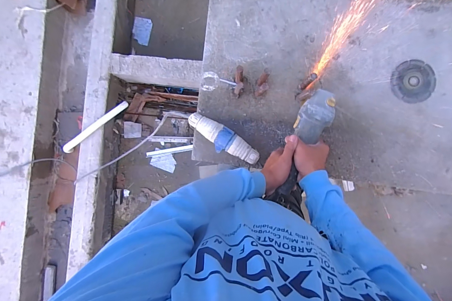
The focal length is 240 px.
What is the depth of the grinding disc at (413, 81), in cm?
58.3
